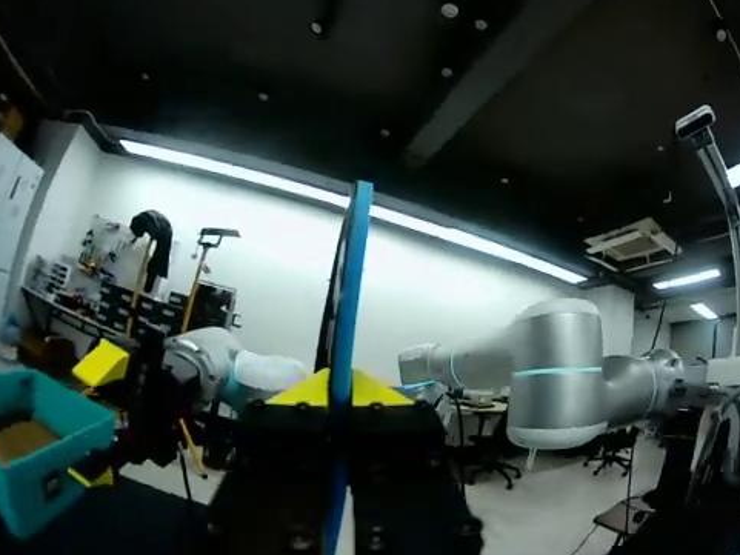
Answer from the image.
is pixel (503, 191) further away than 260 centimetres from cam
Yes
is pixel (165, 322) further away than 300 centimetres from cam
No
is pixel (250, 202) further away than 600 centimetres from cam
No
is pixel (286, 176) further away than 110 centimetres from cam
Yes
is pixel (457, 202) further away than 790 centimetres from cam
No
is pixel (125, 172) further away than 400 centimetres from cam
No
